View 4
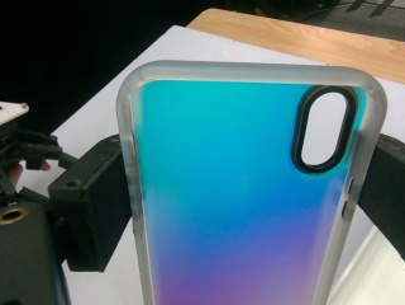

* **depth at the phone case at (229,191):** 9 centimetres.
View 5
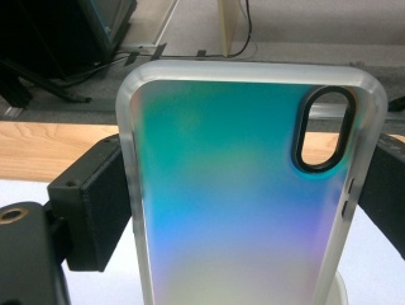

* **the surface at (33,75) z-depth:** 132 centimetres.
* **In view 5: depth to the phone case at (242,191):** 9 centimetres.
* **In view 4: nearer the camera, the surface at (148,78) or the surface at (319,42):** The surface at (148,78).
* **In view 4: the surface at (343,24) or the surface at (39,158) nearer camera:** The surface at (39,158).
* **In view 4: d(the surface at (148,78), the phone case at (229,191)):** 4 centimetres.
